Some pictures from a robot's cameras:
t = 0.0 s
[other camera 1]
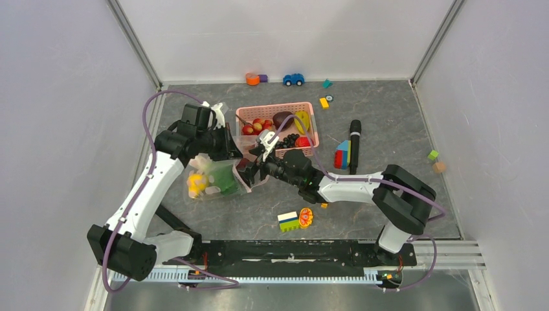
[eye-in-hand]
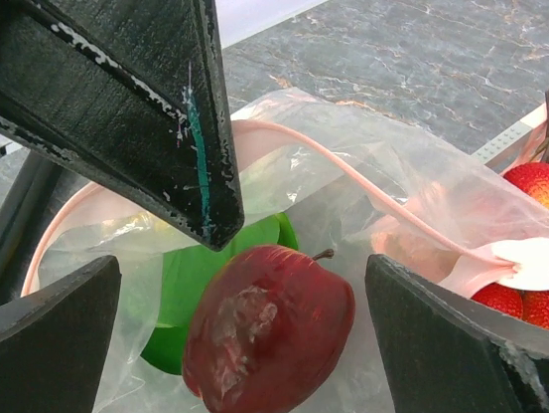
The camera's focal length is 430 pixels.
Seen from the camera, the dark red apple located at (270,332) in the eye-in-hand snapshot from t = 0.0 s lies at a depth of 177 mm.
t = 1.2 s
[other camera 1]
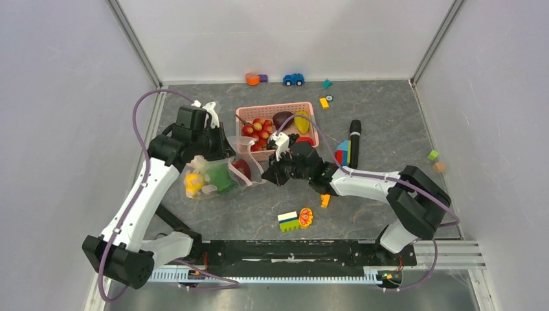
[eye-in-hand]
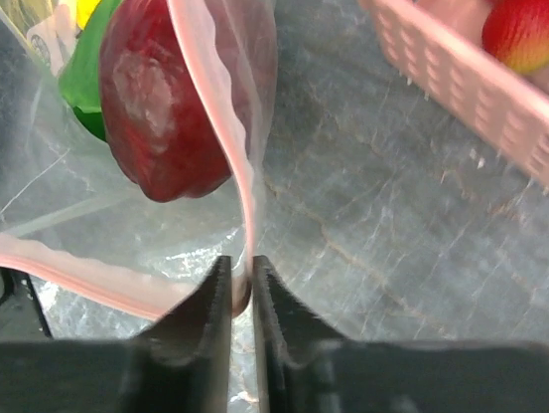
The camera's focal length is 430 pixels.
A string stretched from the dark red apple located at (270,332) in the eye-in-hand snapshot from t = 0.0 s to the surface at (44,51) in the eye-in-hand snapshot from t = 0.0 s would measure 132 mm.
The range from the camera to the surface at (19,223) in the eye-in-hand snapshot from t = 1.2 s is 327 mm.
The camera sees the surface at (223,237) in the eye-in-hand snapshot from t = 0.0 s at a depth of 116 mm.
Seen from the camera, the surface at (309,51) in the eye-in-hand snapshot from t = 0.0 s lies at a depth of 517 mm.
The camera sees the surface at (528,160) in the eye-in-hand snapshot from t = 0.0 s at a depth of 299 mm.
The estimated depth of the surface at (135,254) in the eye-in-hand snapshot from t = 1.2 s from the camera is 286 mm.
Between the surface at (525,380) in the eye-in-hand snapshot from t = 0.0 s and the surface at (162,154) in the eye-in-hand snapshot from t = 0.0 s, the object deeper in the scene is the surface at (162,154) in the eye-in-hand snapshot from t = 0.0 s.
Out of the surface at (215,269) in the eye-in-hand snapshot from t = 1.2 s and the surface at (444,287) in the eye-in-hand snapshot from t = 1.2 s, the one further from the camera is the surface at (444,287) in the eye-in-hand snapshot from t = 1.2 s.
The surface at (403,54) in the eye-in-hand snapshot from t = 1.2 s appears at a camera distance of 212 mm.
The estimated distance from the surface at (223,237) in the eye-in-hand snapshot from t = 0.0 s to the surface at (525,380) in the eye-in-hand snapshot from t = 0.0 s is 74 mm.
